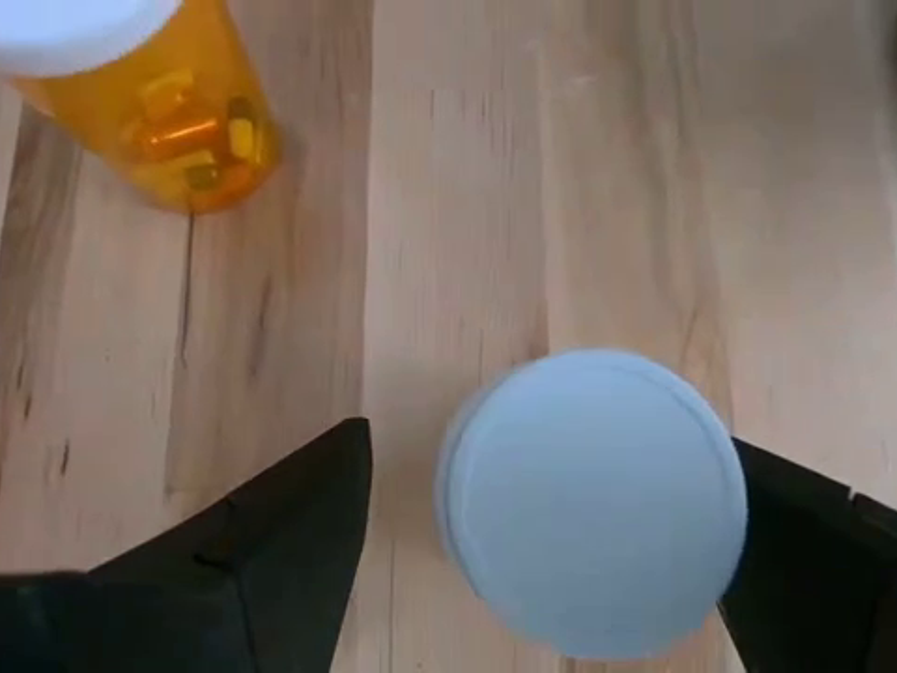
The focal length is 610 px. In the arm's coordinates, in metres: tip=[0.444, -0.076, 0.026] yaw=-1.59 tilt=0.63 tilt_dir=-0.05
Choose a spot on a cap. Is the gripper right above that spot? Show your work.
Cap: at (593, 503)
Spot straight below the gripper: (531, 439)
Offset right in the picture ~ 0.002 m
Offset up in the picture ~ -0.011 m
Picture right, in the arm's axes = (cos(yaw), sin(yaw)) = (cos(-1.59), sin(-1.59)) = (-0.019, -1.000)
Picture up, in the arm's axes = (-sin(yaw), cos(yaw)) = (1.000, -0.019)
Move = offset right * picture right + offset up * picture up = 0.002 * (-0.019, -1.000) + (-0.011) * (1.000, -0.019) = (-0.011, -0.002) m
New position = tip + move = (0.444, -0.076) + (-0.011, -0.002) = (0.433, -0.078) m
Length of the move = sqrt((-0.011)**2 + (-0.002)**2) = 0.011 m
Lined up (within 0.02 m)? 0.011 < 0.02, so yes
